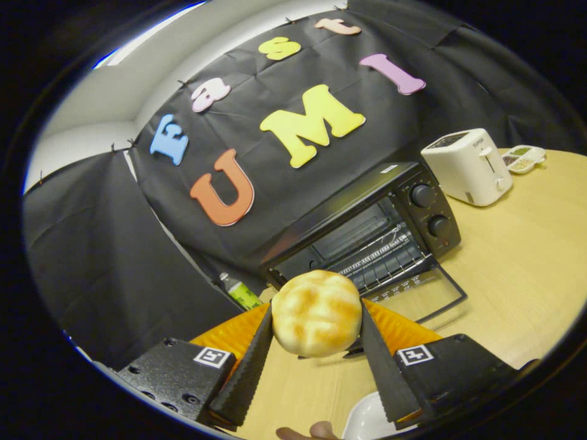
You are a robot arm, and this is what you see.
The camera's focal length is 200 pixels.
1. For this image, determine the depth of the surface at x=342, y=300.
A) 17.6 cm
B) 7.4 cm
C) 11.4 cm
C) 11.4 cm
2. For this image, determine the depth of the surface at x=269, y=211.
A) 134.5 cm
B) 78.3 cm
B) 78.3 cm
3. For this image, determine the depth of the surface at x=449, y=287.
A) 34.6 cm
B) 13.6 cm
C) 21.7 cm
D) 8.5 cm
C) 21.7 cm
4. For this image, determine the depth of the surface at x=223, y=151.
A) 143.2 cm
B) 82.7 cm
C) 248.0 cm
B) 82.7 cm
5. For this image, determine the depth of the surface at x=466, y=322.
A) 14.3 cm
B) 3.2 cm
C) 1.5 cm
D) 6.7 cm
A) 14.3 cm
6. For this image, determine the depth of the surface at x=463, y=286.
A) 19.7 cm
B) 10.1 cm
A) 19.7 cm
